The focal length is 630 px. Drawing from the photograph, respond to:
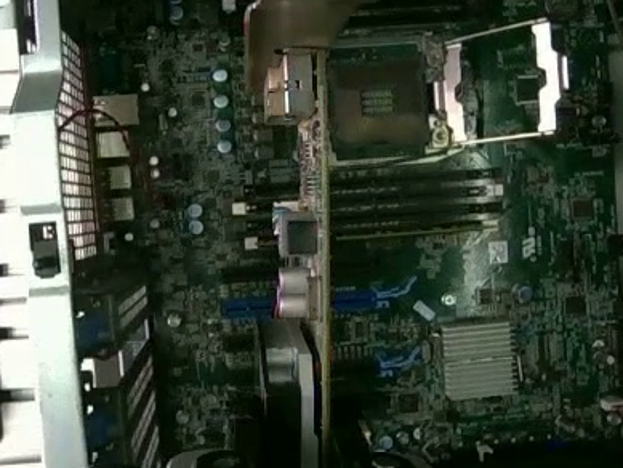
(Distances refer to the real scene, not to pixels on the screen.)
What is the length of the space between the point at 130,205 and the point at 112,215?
0.011m

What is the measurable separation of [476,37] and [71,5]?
232 mm

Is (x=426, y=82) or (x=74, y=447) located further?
(x=426, y=82)

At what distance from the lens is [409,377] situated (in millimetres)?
387

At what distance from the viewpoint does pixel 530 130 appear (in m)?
0.388

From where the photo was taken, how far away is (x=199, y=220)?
368mm

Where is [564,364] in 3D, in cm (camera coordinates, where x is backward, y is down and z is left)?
(-39.8, 8.0, -15.4)

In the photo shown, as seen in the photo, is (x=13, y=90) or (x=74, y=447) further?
(x=13, y=90)

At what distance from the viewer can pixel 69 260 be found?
224 mm

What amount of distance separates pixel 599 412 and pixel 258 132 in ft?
0.885

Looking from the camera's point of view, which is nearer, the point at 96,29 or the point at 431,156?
the point at 96,29

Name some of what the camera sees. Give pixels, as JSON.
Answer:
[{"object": "gpu card", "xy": [293, 318]}]

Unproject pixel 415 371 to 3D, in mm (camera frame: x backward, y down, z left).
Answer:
(-387, 82, -62)

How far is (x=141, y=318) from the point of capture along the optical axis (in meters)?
0.334

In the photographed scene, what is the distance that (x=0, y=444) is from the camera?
0.380 meters

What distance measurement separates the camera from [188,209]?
36.1cm

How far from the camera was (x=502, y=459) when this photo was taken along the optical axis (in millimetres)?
394

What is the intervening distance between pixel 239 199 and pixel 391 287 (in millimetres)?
105
